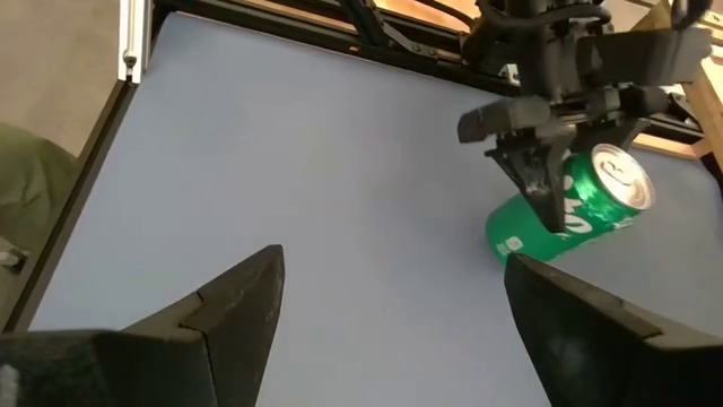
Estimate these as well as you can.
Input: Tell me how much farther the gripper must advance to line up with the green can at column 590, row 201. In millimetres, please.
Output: 143mm in the pointing direction.
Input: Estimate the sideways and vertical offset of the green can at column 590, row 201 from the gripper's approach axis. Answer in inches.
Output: Move the gripper 5.8in right and 1.2in down.
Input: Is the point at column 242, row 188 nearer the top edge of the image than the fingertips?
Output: Yes.
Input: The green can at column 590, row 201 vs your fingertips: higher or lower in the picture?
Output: In the picture, the green can at column 590, row 201 appears higher than the fingertips.
